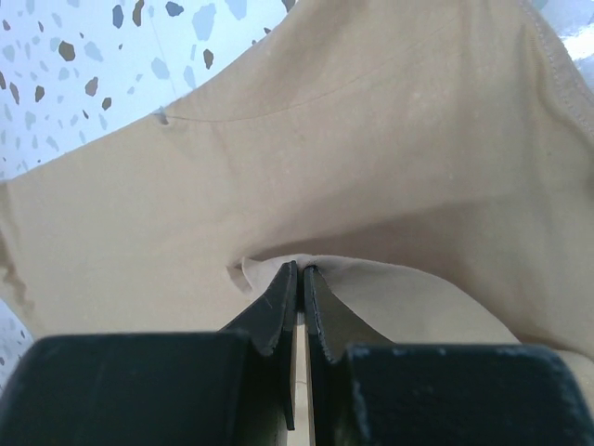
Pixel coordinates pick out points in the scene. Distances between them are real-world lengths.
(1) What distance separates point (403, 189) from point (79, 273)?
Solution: Roughly 36.2 centimetres.
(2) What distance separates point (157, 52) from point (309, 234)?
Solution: Roughly 17.6 centimetres.
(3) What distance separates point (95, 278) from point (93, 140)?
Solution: Roughly 14.8 centimetres.
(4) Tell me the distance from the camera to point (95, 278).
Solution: Roughly 38.6 centimetres.
